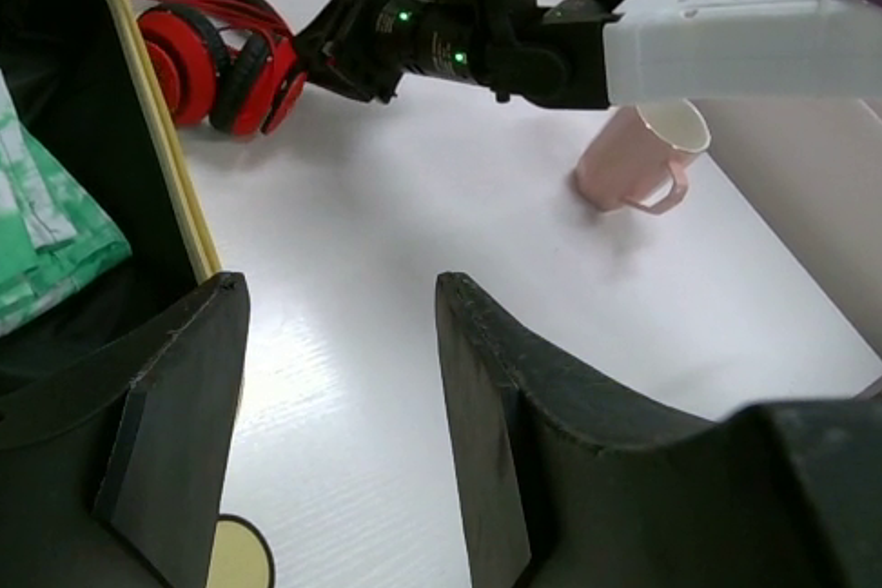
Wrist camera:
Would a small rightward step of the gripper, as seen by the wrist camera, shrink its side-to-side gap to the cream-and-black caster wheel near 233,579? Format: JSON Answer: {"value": "no"}
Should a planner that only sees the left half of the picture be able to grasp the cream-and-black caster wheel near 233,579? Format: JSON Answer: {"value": "yes"}
